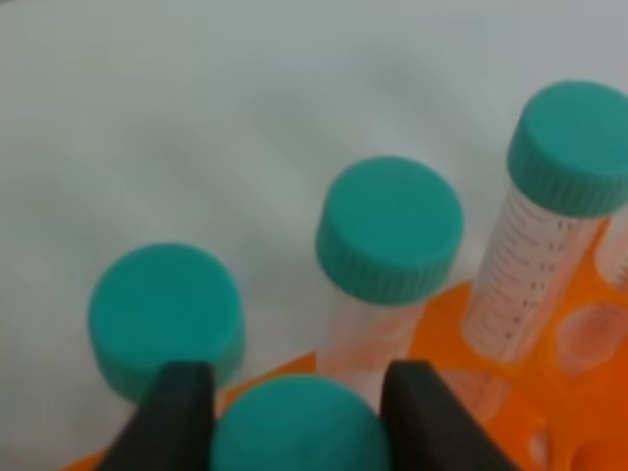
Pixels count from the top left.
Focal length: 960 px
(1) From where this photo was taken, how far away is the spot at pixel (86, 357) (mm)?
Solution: About 250 millimeters
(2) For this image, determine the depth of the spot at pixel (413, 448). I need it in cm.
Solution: About 10.2 centimeters
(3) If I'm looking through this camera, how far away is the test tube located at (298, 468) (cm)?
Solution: About 10.4 centimeters
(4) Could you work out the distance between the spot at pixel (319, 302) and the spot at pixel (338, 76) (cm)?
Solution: About 8.6 centimeters
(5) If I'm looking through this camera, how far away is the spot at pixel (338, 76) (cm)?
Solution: About 31.5 centimeters
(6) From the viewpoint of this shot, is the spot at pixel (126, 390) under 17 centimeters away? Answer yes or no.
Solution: Yes
